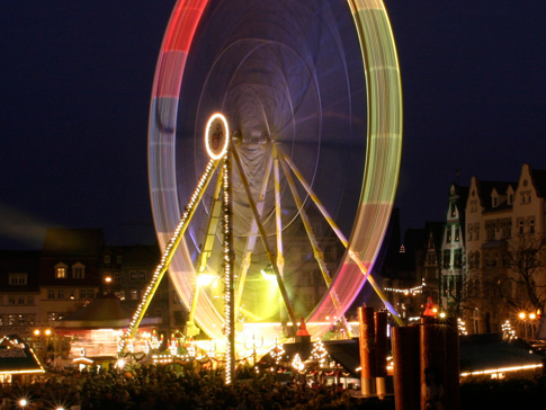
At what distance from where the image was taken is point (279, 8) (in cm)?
2946

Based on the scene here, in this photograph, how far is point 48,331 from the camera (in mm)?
58997

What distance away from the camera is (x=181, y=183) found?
3533 cm

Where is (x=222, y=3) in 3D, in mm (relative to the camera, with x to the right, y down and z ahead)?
(-1657, -6592, 31854)

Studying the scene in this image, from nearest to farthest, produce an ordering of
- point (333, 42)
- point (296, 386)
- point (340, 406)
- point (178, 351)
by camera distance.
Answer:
1. point (340, 406)
2. point (296, 386)
3. point (333, 42)
4. point (178, 351)

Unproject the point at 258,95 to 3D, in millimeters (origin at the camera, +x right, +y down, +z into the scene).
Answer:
(-460, -3471, 30637)

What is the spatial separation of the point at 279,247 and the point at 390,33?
8.93 meters

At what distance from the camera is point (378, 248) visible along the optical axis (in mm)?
26177

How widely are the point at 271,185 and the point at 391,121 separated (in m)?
6.03

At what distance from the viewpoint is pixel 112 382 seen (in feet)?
82.1

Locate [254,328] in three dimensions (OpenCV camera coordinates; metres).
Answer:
(-0.65, 4.46, 35.02)

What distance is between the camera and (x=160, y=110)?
34.3m

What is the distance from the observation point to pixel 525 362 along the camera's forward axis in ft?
87.2

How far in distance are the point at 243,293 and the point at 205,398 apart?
14445mm

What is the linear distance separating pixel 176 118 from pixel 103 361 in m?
9.21

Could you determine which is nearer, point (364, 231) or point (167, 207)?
point (364, 231)

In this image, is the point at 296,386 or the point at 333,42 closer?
the point at 296,386

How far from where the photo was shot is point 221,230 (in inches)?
1286

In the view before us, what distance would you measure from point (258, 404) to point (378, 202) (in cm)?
879

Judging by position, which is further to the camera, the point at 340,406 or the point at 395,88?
the point at 395,88

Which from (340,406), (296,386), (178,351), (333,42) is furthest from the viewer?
(178,351)

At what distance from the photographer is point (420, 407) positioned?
7.77m

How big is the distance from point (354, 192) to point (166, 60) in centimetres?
977
